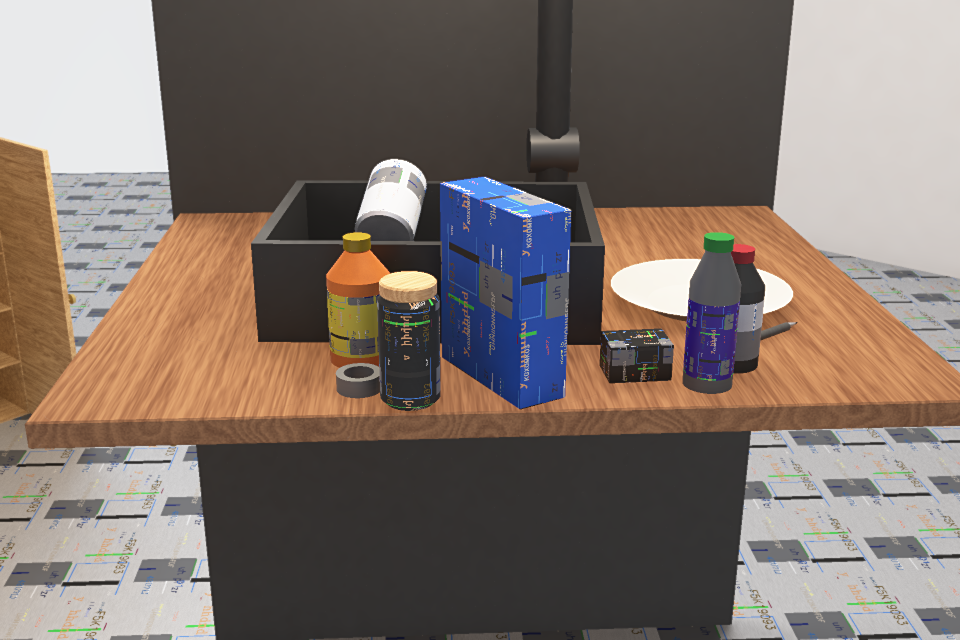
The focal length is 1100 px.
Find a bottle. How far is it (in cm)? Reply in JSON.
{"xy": [354, 303], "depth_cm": 118.2}
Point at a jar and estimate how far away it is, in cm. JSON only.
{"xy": [409, 340], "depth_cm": 108.1}
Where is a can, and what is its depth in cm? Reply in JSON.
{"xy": [392, 202], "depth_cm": 134.8}
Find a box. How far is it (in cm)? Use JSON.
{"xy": [505, 289], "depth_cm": 109.8}
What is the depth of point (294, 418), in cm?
110.4
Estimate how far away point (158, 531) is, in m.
2.484
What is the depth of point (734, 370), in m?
1.203
